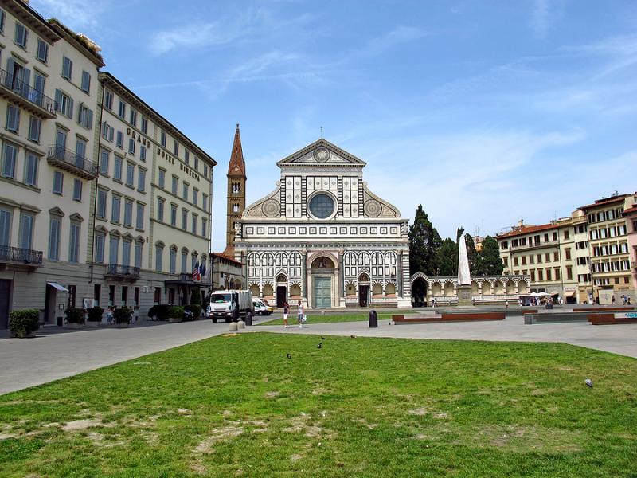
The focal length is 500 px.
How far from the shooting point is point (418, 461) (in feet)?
18.7

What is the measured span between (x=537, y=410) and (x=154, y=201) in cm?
4343

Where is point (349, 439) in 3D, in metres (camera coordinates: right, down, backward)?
(0.40, 2.63, -6.60)

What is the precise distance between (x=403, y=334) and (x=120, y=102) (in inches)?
1227

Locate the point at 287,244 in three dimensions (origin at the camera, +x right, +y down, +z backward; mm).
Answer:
(-4536, 766, -74312)

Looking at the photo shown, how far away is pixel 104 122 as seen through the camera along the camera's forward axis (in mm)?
38906

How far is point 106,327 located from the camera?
34.0 m

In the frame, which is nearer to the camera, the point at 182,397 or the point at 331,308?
the point at 182,397

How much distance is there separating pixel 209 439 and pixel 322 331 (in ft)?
69.0

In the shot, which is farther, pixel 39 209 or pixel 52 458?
pixel 39 209

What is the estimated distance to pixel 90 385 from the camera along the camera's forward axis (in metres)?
10.5

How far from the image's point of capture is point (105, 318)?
37906mm

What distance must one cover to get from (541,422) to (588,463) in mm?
1766

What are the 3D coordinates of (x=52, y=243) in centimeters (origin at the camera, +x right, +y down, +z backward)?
(-1712, 28, -3238)

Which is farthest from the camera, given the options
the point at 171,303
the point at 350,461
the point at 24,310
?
the point at 171,303

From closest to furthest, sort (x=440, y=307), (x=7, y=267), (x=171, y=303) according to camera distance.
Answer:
(x=7, y=267), (x=171, y=303), (x=440, y=307)

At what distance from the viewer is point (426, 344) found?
17.9 m

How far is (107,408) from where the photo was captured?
8.42 m

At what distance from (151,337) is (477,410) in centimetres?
1975

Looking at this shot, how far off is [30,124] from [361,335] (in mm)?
23737

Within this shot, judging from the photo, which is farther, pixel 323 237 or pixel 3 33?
pixel 323 237

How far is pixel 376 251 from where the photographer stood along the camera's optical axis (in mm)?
75000

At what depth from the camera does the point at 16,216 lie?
29.1m
